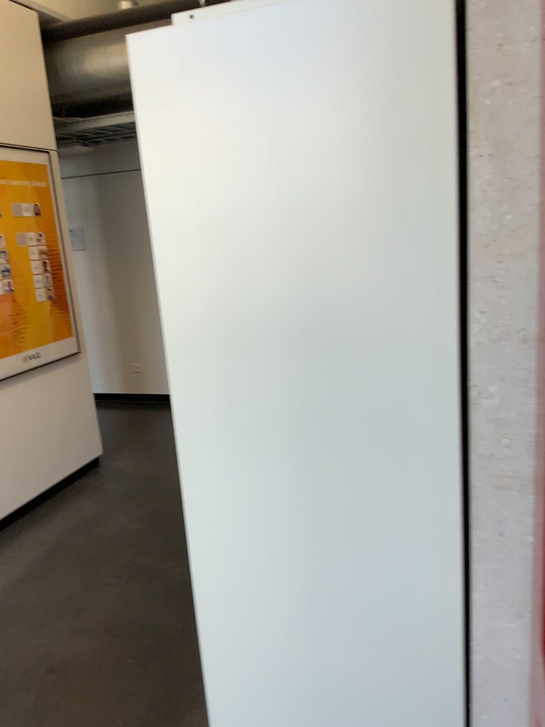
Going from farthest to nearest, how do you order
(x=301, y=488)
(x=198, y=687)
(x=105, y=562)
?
(x=105, y=562)
(x=198, y=687)
(x=301, y=488)

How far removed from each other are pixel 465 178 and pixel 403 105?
0.62 feet

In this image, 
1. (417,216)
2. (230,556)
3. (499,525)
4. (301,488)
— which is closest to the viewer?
(499,525)

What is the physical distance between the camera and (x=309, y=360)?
0.99 metres

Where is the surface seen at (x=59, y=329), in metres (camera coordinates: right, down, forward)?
(-1.34, -0.17, 3.83)

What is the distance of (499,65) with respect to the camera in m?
0.69

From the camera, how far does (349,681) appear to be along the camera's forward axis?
43.5 inches

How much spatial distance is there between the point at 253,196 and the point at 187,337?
0.89 ft

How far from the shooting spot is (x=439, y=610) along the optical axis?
1.01 meters

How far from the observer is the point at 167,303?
1062 millimetres

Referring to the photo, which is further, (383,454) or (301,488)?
(301,488)

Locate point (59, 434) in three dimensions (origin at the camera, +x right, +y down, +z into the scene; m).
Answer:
(-1.35, 0.50, 3.86)

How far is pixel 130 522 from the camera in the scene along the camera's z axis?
3426mm

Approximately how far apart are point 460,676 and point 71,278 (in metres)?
3.63

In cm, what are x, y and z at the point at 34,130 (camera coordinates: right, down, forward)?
(-142, -134, 360)

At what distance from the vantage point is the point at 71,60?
3910 millimetres

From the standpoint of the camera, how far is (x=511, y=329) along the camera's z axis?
0.76m

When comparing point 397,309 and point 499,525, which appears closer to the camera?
point 499,525

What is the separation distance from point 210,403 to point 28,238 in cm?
291

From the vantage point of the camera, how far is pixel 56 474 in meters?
3.81

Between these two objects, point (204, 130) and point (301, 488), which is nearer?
point (204, 130)

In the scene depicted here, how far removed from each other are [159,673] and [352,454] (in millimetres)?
1675

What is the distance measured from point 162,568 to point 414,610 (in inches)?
84.2
